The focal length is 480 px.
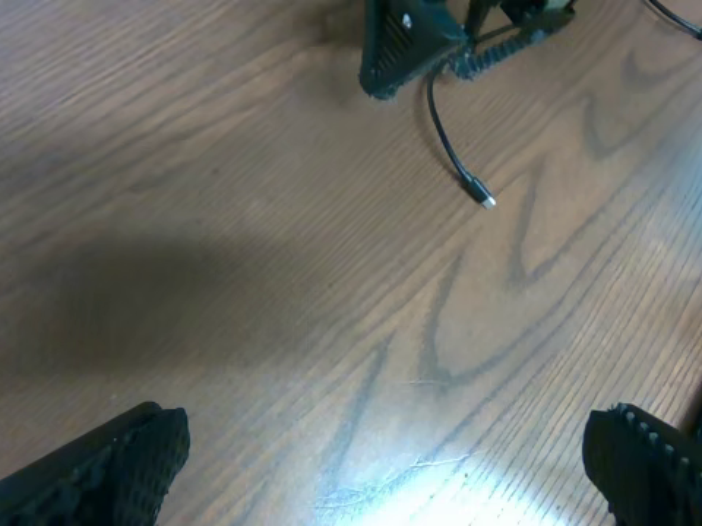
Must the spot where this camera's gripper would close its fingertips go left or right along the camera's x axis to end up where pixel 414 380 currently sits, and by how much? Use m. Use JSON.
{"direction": "right", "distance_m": 0.035}

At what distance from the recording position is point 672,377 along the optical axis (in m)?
0.329

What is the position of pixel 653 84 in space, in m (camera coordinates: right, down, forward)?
(0.276, -0.164, 0.410)

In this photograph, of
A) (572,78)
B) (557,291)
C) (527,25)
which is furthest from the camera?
(572,78)

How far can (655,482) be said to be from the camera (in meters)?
0.078

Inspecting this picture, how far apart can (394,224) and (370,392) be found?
0.117 metres

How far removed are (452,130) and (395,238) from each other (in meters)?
0.105

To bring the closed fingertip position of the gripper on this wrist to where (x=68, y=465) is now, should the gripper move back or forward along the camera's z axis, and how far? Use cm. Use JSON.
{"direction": "back", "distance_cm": 2.1}

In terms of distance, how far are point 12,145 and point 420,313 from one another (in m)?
0.288

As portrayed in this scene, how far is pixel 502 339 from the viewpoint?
32.3cm

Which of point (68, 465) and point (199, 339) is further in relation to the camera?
point (199, 339)

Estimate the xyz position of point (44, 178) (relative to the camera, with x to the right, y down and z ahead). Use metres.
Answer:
(-0.195, -0.054, 0.319)

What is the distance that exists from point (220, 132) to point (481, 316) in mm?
225

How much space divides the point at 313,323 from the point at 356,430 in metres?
0.072

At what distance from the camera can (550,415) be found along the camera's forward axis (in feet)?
1.020

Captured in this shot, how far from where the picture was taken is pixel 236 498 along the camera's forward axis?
0.277 metres

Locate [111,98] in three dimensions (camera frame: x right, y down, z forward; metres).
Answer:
(-0.165, -0.114, 0.341)

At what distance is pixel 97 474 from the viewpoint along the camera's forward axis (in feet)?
0.263

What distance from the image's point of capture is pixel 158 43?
359 millimetres

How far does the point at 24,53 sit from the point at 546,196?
0.389 m

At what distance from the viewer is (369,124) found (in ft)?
1.182

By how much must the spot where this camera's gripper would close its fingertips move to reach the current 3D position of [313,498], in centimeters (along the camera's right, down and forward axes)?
(-2.8, 10.5, 18.6)

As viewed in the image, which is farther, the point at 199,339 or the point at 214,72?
the point at 214,72

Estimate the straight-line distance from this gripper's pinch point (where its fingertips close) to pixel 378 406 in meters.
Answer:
0.214

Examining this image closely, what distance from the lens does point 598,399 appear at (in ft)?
1.044

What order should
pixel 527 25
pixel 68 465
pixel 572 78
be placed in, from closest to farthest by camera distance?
pixel 68 465 < pixel 527 25 < pixel 572 78

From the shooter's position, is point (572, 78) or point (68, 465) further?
point (572, 78)
